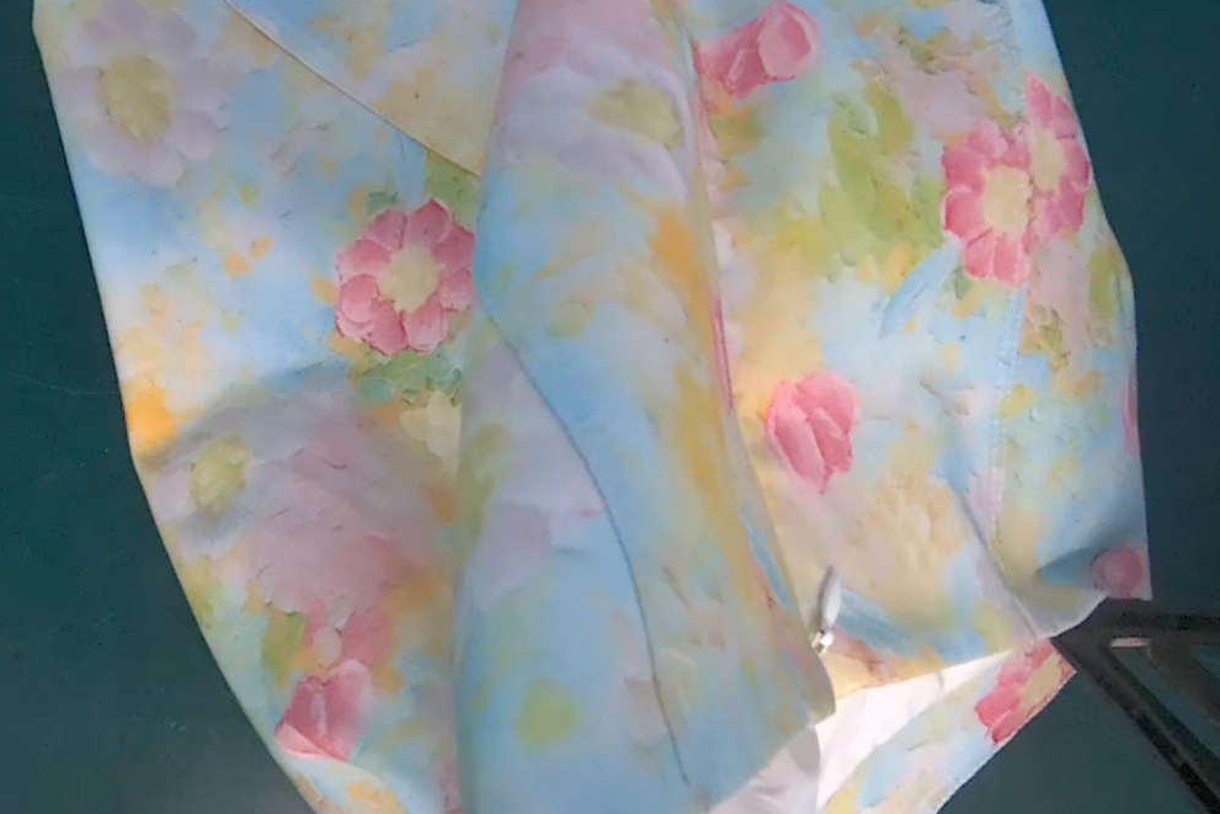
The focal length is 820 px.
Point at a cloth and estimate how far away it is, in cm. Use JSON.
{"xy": [545, 451], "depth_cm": 11.8}
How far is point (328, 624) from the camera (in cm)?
22.2
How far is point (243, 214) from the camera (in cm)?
24.9
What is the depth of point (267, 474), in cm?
23.6
